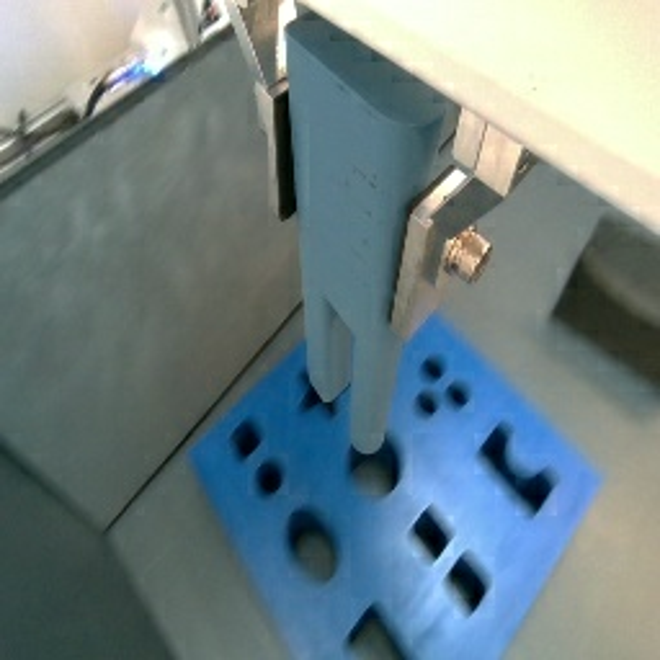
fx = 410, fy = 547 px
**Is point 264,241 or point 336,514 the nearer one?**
point 336,514

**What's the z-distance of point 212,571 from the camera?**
~13.2 inches

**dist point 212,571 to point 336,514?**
~4.6 inches

